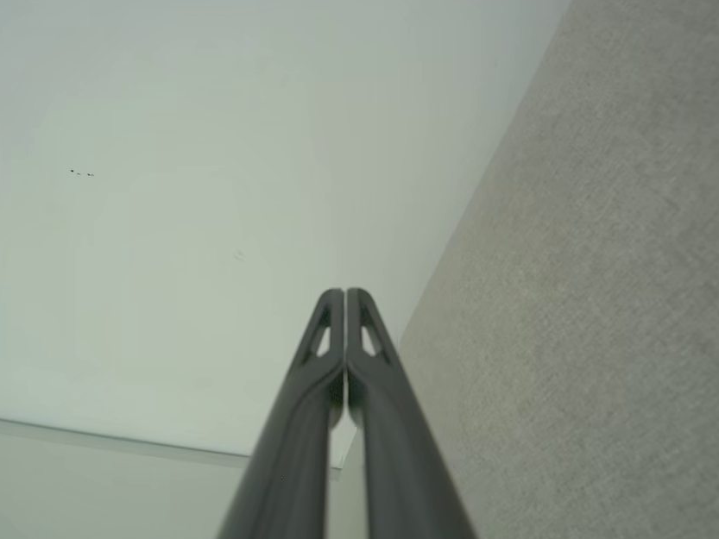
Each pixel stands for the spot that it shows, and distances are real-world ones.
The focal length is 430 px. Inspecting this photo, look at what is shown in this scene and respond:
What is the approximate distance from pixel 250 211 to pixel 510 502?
0.527 metres

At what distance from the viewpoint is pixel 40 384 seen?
77.7 centimetres

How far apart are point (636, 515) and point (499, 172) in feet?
0.886

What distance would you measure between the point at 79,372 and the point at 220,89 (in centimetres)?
59.3

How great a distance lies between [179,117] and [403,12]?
0.317 meters

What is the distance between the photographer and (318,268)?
706 mm

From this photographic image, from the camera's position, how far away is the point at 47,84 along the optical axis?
48.9 centimetres

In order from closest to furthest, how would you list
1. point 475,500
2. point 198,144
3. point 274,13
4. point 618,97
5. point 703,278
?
1. point 703,278
2. point 618,97
3. point 475,500
4. point 274,13
5. point 198,144

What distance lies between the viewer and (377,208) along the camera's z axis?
64.6cm

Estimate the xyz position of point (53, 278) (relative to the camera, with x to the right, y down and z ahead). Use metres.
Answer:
(-0.489, 0.015, 0.640)

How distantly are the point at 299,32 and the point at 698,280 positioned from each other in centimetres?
49.9

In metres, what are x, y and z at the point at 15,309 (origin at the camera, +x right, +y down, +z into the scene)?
(-0.584, 0.067, 0.673)

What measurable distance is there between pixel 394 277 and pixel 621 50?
1.650 feet

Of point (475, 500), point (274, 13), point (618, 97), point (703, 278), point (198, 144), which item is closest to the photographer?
point (703, 278)

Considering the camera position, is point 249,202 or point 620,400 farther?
point 249,202

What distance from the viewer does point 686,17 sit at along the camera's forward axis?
203 mm

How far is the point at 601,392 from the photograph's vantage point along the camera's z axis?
20.2 cm

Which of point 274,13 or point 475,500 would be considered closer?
point 475,500

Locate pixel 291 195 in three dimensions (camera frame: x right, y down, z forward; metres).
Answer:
(-0.104, -0.113, 0.632)

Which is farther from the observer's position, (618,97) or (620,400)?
(618,97)

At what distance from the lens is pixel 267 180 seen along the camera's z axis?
2.030ft

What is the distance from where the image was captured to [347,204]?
643mm

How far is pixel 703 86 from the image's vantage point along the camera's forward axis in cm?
18.6
